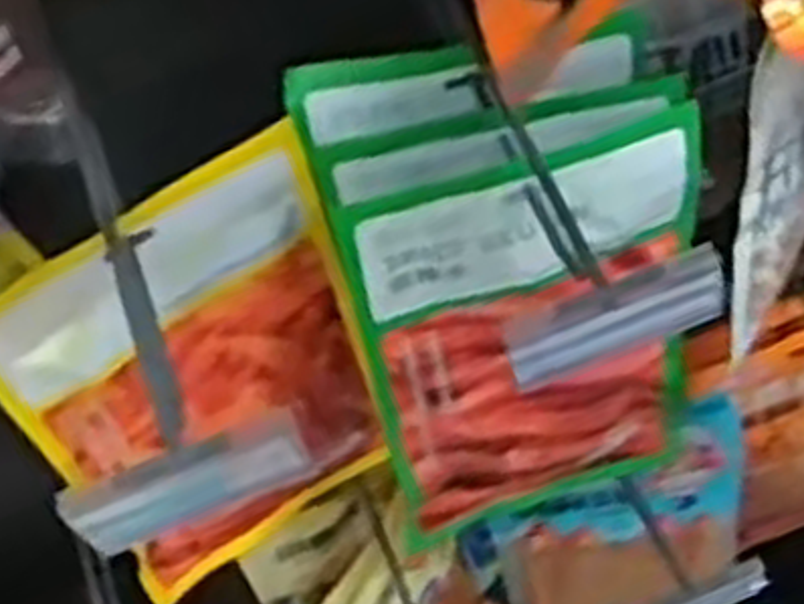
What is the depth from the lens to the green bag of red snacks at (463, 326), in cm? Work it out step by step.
Edge pixels: (351, 315), (698, 187)
Real size across the view ≈ 17.5 cm
Size in the image = √((698 − 351)² + (315 − 187)²) = 370 px
Focal length ≈ 1500 px
Distance from the camera = focal length × real size ÷ size in the image = 1500 × 17.5 ÷ 370 = 70.9 cm
